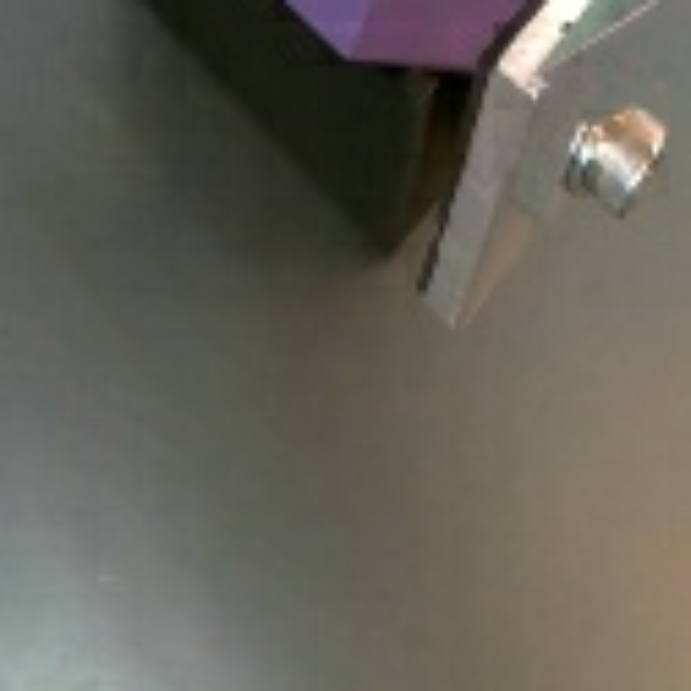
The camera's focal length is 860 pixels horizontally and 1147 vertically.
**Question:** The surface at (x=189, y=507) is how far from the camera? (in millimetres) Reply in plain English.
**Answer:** The range from the camera to the surface at (x=189, y=507) is 204 millimetres.

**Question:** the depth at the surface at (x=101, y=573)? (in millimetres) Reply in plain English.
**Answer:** The z-distance from the camera to the surface at (x=101, y=573) is 196 millimetres.

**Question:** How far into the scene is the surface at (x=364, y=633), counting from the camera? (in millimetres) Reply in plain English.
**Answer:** From the lens, the surface at (x=364, y=633) is about 199 millimetres away.

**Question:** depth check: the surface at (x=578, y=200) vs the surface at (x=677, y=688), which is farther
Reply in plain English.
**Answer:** Measured from the camera, the farther of the surface at (x=578, y=200) and the surface at (x=677, y=688) is the surface at (x=578, y=200).

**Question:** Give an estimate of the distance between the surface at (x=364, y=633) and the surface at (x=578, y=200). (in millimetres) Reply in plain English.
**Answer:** The estimated distance from the surface at (x=578, y=200) to the surface at (x=364, y=633) is 110 millimetres.

